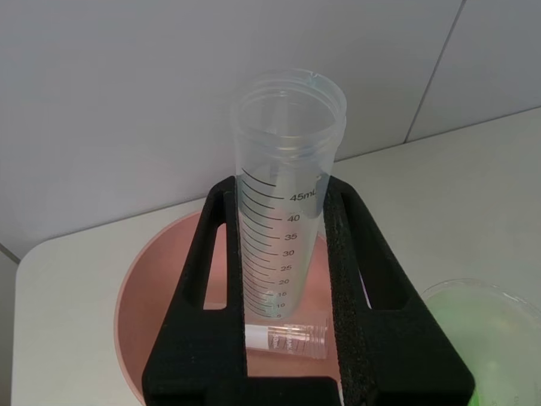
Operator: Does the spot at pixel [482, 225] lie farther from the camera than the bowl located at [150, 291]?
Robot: Yes.
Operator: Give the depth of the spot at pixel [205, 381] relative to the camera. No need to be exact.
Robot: Approx. 7 centimetres.
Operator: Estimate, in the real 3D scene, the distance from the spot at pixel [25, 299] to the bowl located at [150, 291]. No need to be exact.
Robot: Approx. 13 centimetres.
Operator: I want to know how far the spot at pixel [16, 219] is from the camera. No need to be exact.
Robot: Approx. 30 centimetres.
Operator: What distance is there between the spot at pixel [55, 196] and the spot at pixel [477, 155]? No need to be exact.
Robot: Approx. 40 centimetres.
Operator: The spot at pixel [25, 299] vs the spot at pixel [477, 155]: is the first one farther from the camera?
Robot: No.
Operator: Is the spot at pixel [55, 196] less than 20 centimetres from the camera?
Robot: No.
